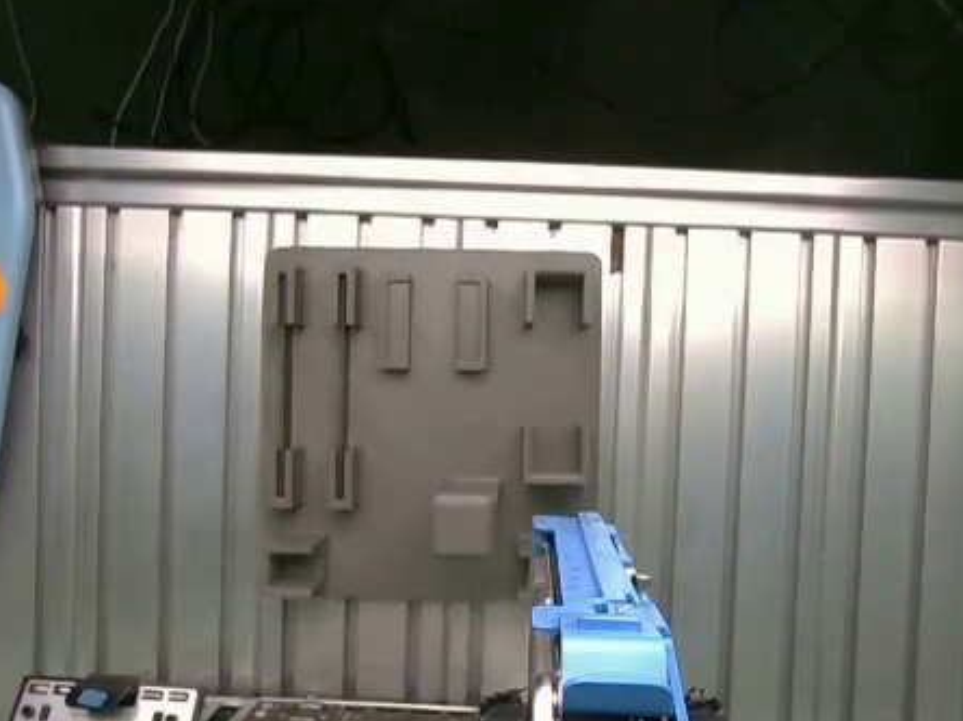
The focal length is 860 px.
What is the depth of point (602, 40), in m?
1.332
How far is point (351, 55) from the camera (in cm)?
133.5
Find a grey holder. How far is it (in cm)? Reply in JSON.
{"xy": [433, 375], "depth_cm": 52.8}
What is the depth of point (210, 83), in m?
1.336
